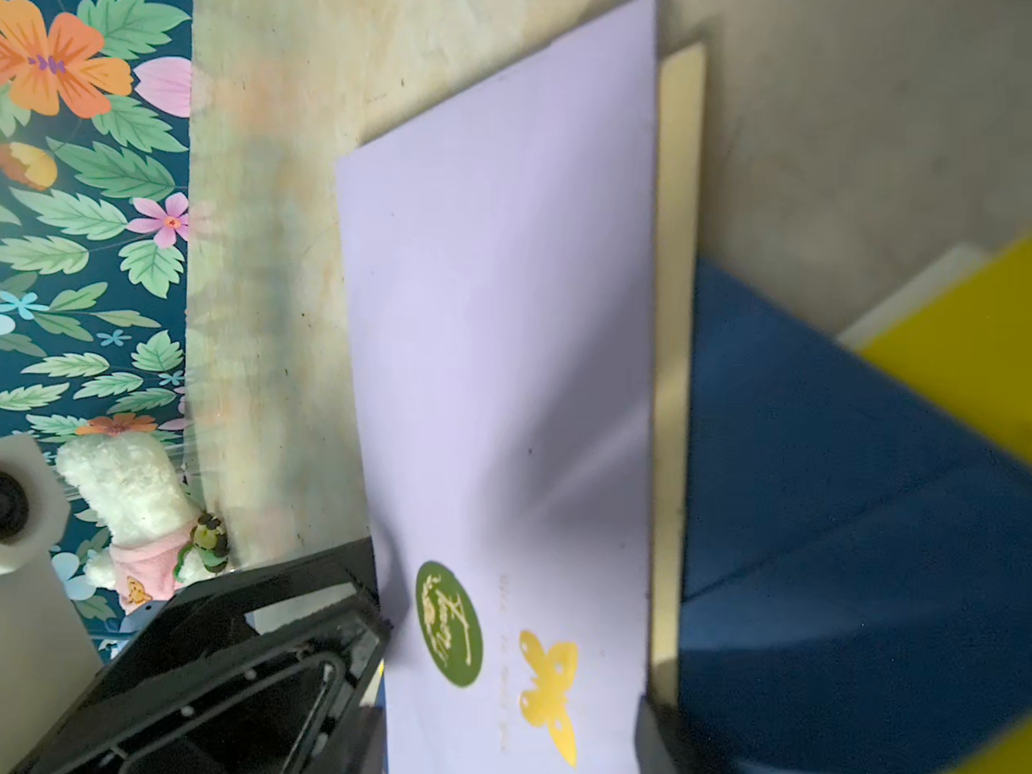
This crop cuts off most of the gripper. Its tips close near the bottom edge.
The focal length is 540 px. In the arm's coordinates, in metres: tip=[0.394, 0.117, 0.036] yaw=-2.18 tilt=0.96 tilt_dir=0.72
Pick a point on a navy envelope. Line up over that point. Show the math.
Navy envelope: pixel (908, 588)
Where the gripper would land: (583, 684)
Offset right in the image ≈ 0.046 m
Offset up in the image ≈ 0.041 m
Image right, in the arm's axes = (cos(yaw), sin(yaw)) = (cos(-2.18), sin(-2.18)) = (-0.572, -0.820)
Image up, in the arm's axes = (-sin(yaw), cos(yaw)) = (0.820, -0.572)
Move = offset right × image right + offset up × image up = 0.046 × (-0.572, -0.820) + 0.041 × (0.820, -0.572) = (0.007, -0.061) m
Target = tip + move = (0.394, 0.117) + (0.007, -0.061) = (0.401, 0.056) m
Distance to move = √(0.007² + (-0.061)²) = 0.061 m
Lined up already (within 0.02 m)? 0.061 ≥ 0.02, so no
